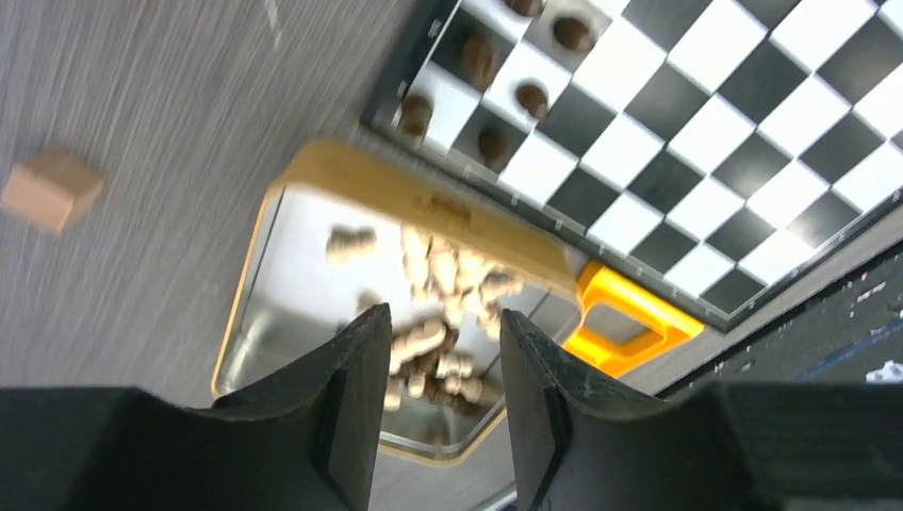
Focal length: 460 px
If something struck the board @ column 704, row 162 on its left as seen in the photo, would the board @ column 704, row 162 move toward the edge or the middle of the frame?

The edge.

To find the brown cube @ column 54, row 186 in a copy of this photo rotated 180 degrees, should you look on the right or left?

Right.

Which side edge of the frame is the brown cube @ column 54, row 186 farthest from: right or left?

Right.

